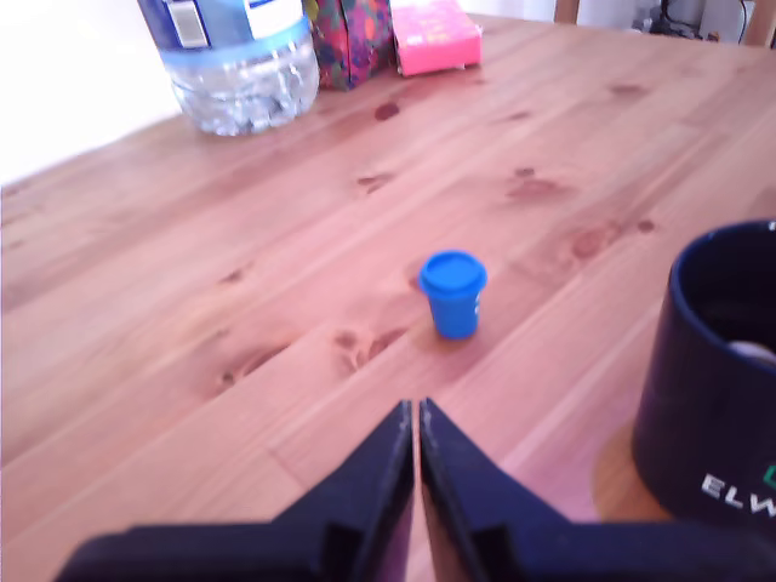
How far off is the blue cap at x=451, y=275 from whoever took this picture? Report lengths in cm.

28.8 cm

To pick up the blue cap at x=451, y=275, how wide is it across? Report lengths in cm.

3.4 cm

